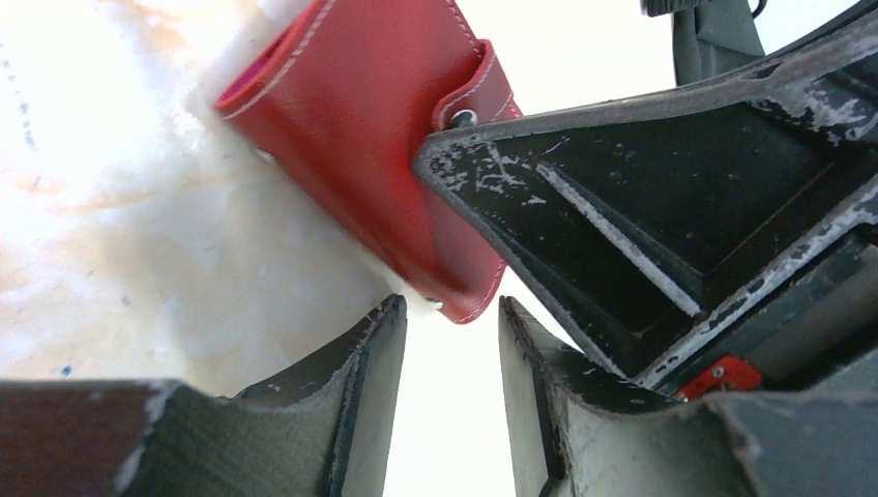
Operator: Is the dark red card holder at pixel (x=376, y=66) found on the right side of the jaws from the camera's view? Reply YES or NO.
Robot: NO
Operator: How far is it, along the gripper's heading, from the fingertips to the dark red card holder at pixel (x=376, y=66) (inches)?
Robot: 1.0
